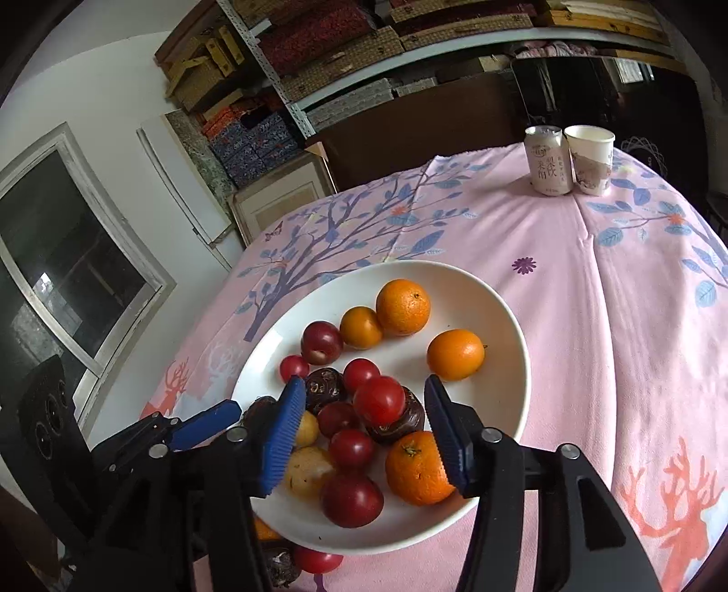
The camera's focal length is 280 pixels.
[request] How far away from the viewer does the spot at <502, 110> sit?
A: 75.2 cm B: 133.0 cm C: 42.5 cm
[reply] A: 75.2 cm
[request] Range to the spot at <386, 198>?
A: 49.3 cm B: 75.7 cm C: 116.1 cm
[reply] A: 49.3 cm
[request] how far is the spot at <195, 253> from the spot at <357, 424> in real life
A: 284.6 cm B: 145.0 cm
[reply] B: 145.0 cm
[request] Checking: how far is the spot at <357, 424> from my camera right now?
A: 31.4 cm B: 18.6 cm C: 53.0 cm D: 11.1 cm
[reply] B: 18.6 cm
